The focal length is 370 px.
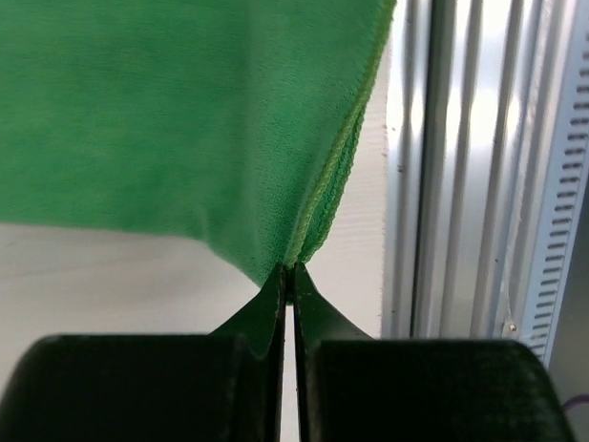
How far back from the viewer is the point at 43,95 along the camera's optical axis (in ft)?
0.639

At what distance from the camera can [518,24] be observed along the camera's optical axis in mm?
241

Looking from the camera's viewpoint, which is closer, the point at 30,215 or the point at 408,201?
the point at 30,215

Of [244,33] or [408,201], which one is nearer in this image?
[244,33]

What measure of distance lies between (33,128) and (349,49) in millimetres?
171

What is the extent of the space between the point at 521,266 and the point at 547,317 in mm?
66

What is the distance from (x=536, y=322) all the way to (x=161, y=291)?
0.315m

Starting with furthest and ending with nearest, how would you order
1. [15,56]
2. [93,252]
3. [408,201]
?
[408,201], [93,252], [15,56]

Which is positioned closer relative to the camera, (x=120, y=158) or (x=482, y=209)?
(x=120, y=158)

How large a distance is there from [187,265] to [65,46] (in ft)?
0.455

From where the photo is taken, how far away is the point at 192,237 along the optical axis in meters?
0.234

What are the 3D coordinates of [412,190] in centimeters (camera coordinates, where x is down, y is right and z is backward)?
(-2.3, 8.8, -27.2)

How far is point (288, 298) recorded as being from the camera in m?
0.118

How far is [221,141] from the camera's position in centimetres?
21.4

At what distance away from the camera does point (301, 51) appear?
173 millimetres

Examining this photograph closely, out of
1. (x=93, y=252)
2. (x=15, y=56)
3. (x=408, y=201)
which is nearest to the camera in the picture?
(x=15, y=56)

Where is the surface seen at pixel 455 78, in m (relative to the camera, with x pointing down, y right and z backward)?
(-0.095, 0.107, -0.243)

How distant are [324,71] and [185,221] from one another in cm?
12.3

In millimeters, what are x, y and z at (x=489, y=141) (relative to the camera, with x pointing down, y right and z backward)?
(-57, 139, -261)

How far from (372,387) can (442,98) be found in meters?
0.257

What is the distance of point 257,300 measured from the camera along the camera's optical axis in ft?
0.341

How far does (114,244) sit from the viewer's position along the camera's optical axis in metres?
0.227

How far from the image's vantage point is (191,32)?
0.650 feet
